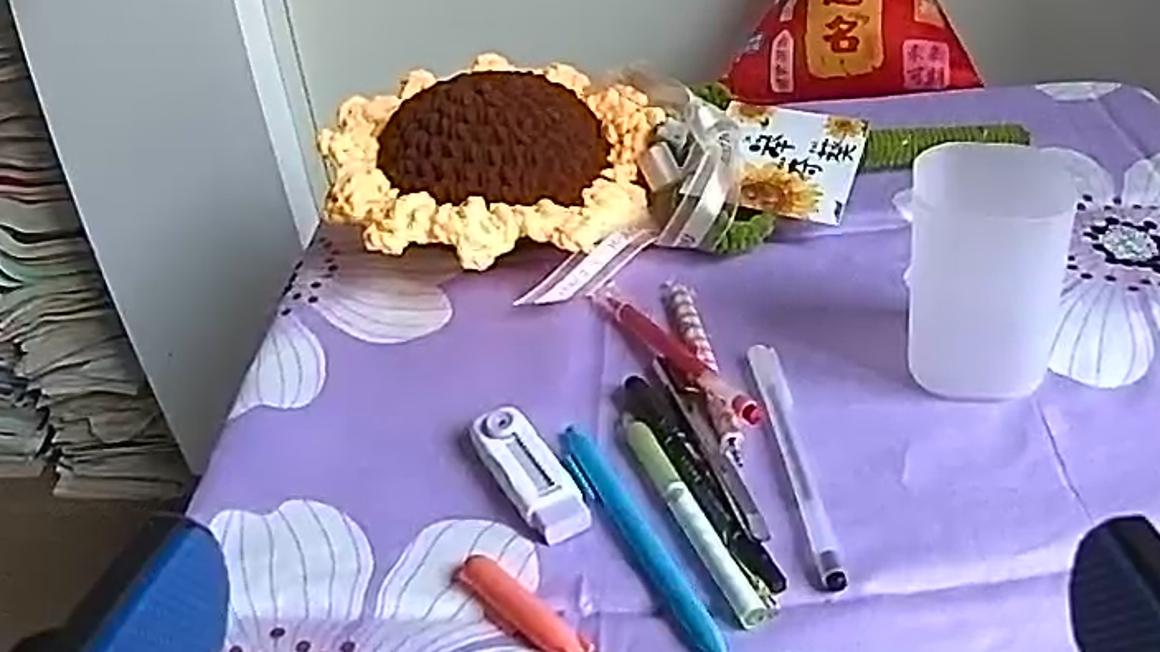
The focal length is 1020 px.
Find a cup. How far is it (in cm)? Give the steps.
Location: (954, 316)
Opposite edges: (983, 398), (998, 144)
Size in pixels = √((998 − 983)² + (398 − 144)²) = 254 px
True size ≈ 11.2 cm
Distance = focal length × true size ÷ size in pixels = 1020 × 11.2 ÷ 254 = 45.0 cm
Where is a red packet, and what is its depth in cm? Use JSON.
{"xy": [853, 25], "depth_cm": 74.4}
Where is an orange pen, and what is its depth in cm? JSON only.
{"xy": [505, 600], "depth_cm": 35.0}
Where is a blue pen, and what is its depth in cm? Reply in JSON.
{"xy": [642, 540], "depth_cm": 37.2}
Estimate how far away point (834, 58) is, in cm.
74.9
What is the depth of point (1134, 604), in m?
0.093
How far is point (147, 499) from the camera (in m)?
1.138
